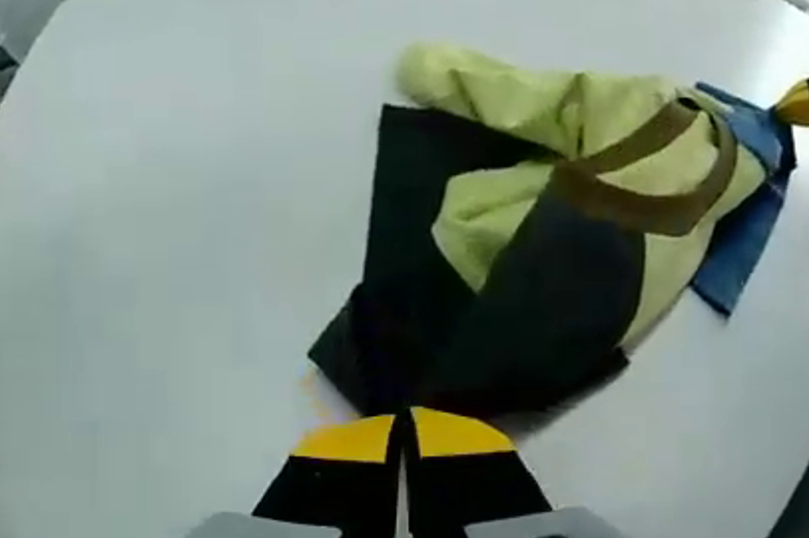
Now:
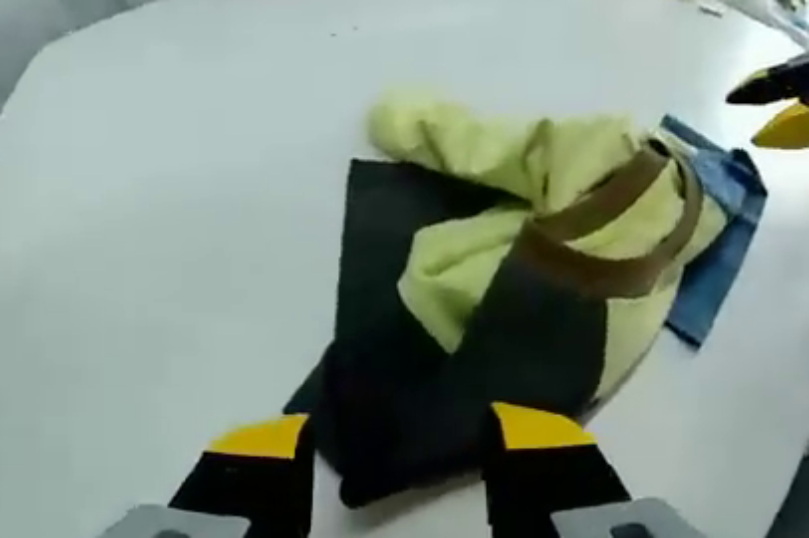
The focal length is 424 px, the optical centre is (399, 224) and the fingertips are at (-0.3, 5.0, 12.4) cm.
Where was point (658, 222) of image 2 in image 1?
[693, 166]
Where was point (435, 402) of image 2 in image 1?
[462, 342]
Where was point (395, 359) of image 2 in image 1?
[423, 297]
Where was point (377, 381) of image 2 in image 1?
[408, 325]
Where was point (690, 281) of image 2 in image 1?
[717, 246]
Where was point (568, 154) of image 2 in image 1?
[603, 108]
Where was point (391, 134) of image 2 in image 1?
[422, 82]
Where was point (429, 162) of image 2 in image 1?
[461, 110]
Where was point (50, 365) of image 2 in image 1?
[71, 323]
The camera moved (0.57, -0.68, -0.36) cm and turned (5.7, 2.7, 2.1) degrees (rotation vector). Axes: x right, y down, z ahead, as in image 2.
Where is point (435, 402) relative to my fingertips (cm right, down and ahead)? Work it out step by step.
In image 1: (462, 342)
Lens distortion: small
Without the rotation = (462, 342) rotated by (-5.7, -2.7, -2.1) degrees = (449, 386)
Shift in y = 386 - 402 = -16 px
Pixels from centre = 386 - 224 = 162 px
Depth = (focal length * move down - pixels from centre * move ahead) / shift = (424 * (-0.68) - 162 * (-0.36)) / (-16) = (-288.32 - (-58.32)) / (-16) = -230 / (-16) = 14.4 cm
Right of the camera ~ 1.3 cm
Down from the camera ~ 6.4 cm
From the fingertips = (right, down, depth) - fingertips = (1.3, 6.4, 14.4) - (-0.3, 5.0, 12.4) = (1.6, 1.4, 2.0) cm
Between the fingers? no
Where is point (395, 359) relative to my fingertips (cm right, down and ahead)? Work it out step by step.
In image 1: (423, 297)
Lens distortion: too large to triangulate
Estimated depth ~ 17.4 cm
Right of the camera ~ -0.2 cm
Down from the camera ~ 5.7 cm
From the fingertips = (right, down, depth) - fingertips = (-0.2, 5.7, 17.4) - (-0.3, 5.0, 12.4) = (0.1, 0.7, 5.0) cm
Between the fingers? no
